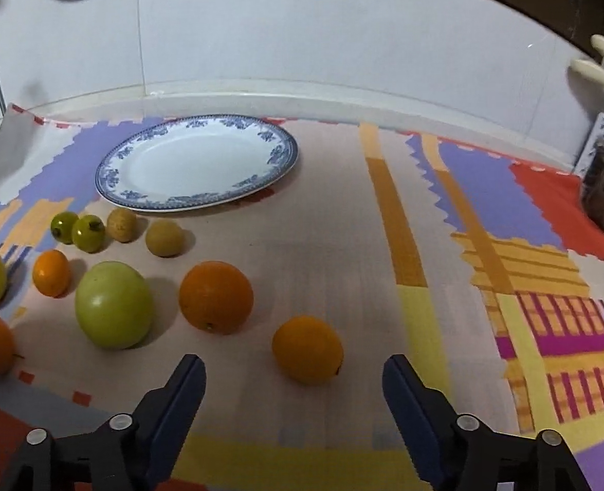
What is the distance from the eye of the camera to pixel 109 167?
29.1 centimetres

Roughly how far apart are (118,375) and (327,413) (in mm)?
117

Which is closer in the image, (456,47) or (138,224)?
(138,224)

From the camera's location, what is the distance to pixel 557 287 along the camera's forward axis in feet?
0.754

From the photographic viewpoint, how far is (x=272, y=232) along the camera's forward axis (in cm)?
24.4

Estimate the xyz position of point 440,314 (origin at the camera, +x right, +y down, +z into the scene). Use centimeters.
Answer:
(9.4, 4.6, 19.7)

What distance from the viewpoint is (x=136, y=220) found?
223mm

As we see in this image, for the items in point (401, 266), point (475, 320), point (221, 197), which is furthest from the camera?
point (221, 197)

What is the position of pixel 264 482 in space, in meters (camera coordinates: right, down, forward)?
(-0.017, 0.108, 0.115)

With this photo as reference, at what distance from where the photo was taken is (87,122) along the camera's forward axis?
39.2 cm

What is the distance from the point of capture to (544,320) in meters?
0.199

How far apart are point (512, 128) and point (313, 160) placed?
1.092 feet

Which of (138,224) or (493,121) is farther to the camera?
(493,121)

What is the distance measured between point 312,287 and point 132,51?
41.5 centimetres

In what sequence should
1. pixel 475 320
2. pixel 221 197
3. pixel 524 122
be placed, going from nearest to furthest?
pixel 475 320 < pixel 221 197 < pixel 524 122

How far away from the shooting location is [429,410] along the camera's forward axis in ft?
0.245

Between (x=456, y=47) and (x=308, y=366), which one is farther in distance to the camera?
(x=456, y=47)

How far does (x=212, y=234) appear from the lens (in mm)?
237

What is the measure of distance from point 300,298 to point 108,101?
43.1cm

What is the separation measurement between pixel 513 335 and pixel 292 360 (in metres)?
0.165

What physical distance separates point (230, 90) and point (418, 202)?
286mm

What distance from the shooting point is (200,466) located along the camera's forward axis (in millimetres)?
117

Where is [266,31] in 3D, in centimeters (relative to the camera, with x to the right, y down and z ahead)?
(-4.3, -27.5, 33.5)
